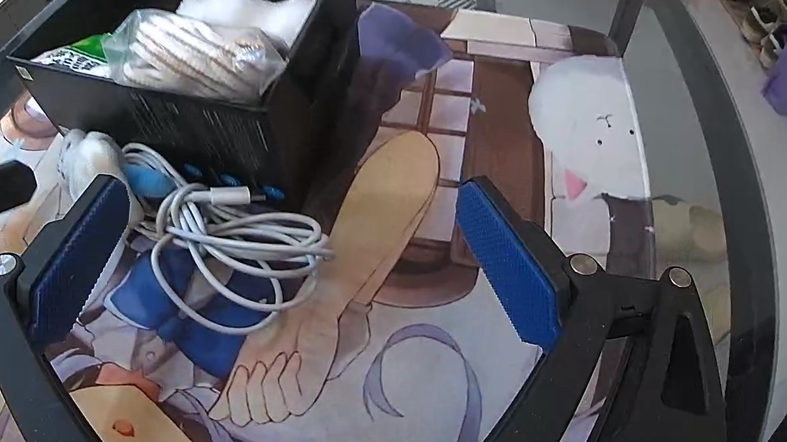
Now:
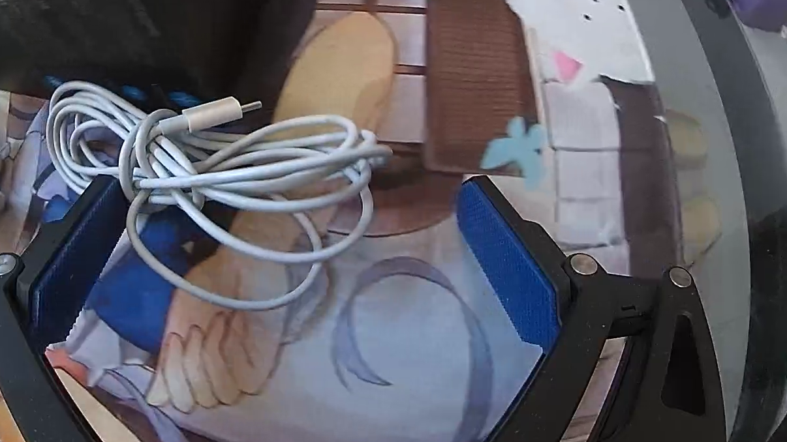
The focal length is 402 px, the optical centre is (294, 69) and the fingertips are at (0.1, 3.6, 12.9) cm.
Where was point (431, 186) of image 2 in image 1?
[453, 274]
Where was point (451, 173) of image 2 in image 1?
[470, 266]
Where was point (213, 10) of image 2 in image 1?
[303, 128]
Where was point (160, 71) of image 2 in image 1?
[261, 172]
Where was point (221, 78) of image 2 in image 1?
[302, 181]
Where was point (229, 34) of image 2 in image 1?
[312, 146]
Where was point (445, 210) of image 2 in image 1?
[461, 292]
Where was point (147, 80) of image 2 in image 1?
[247, 175]
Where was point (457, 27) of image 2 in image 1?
[490, 149]
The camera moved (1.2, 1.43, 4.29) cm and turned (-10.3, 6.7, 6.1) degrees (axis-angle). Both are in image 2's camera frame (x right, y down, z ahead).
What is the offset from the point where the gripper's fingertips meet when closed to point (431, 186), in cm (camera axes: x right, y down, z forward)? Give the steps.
Match in image 1: (453, 274)
Lens distortion: too large to triangulate
Depth ≈ 12.0 cm
Right of the camera ≈ 4.4 cm
Down from the camera ≈ 3.8 cm
Offset = (right, down, depth) - fingertips = (4.4, 3.8, 12.0) - (0.1, 3.6, 12.9) = (4.3, 0.2, -0.9) cm
Between the fingers? maybe
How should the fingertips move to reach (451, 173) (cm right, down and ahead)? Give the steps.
Match in image 1: (470, 266)
Lens distortion: too large to triangulate
Depth ≈ 12.1 cm
Right of the camera ≈ 5.2 cm
Down from the camera ≈ 3.4 cm
Offset = (right, down, depth) - fingertips = (5.2, 3.4, 12.1) - (0.1, 3.6, 12.9) = (5.1, -0.2, -0.8) cm
Between the fingers? no
